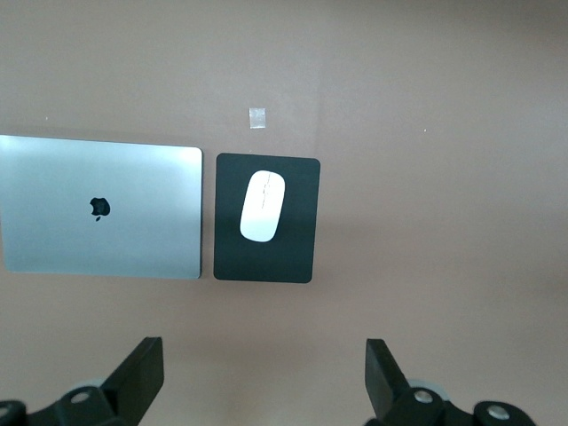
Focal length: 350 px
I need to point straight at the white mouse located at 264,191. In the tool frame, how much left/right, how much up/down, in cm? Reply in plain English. In the gripper frame, pointing the fingers straight at the white mouse located at 264,191 calls for a shift of 2.4cm to the left and 6.9cm up.
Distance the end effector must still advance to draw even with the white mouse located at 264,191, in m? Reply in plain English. Measured along the approach axis, the fingertips are short of the white mouse located at 264,191 by 0.372m.
